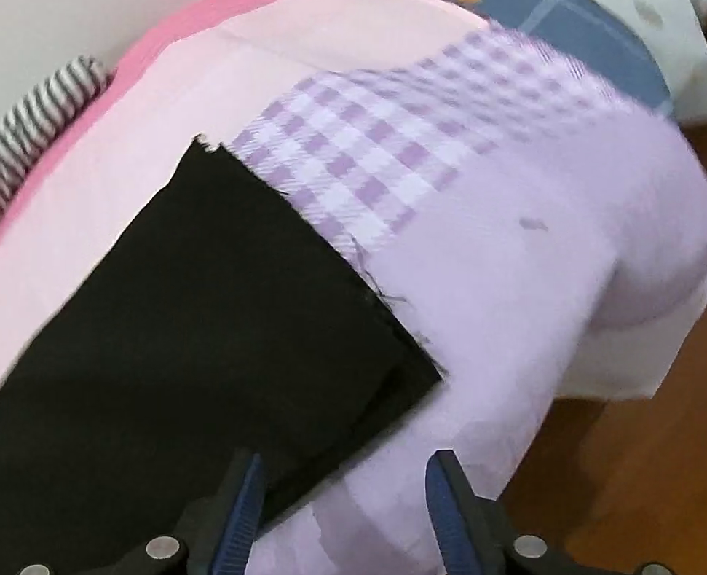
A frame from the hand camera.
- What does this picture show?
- A robot gripper is over a bed-like surface with pink and purple covers, part of them checked, where a piece of black fabric with frayed edges is lying, and a brown floor is visible to the side.
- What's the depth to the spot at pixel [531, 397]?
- 13.9 centimetres.
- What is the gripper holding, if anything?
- Nothing, its jaws are empty.
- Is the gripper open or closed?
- It is open.
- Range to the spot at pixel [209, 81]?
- 32.5 centimetres.
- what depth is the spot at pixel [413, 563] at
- 13.3 centimetres.
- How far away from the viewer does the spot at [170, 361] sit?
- 19.2 centimetres.
